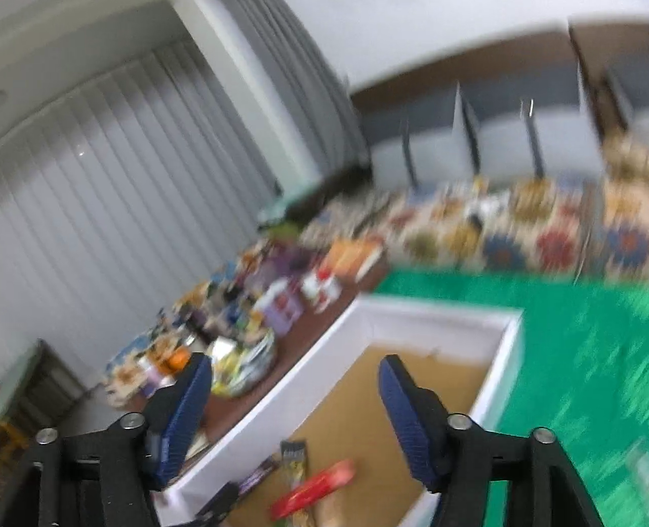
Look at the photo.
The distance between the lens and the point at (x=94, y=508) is 10.8 cm.
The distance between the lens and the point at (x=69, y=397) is 190.3 cm.
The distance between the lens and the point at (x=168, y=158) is 255.4 cm.
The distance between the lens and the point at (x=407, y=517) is 21.9 cm.
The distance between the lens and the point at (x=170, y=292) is 267.5 cm.
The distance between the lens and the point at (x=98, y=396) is 196.5 cm.
